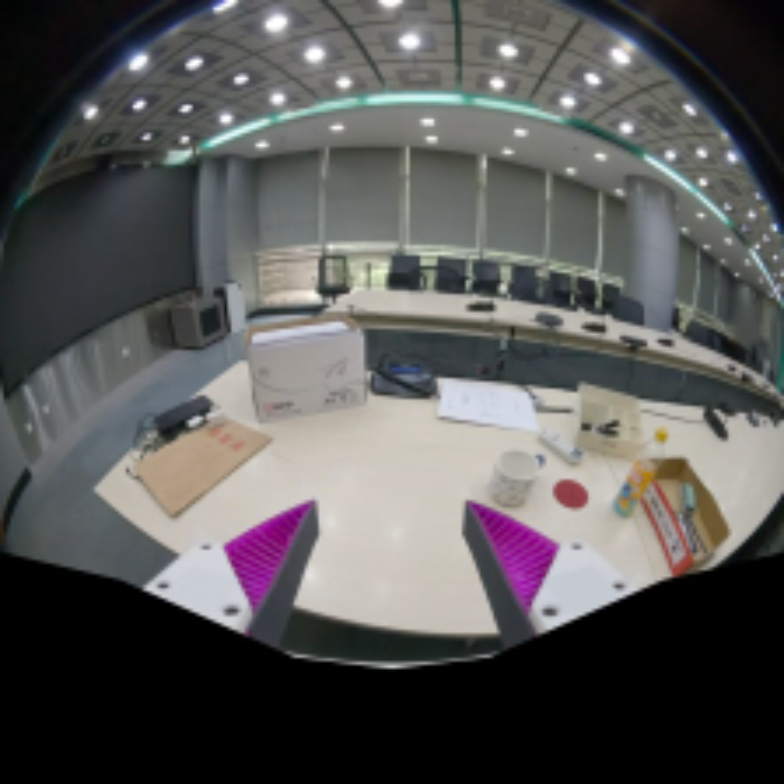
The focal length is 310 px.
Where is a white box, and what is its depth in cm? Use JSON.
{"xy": [306, 365], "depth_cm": 77.4}
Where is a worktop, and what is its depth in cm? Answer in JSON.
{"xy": [386, 474], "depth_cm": 64.4}
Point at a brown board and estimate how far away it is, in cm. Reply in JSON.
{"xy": [197, 460], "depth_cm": 63.0}
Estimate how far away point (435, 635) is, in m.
0.336
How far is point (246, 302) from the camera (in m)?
4.704
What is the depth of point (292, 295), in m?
5.289
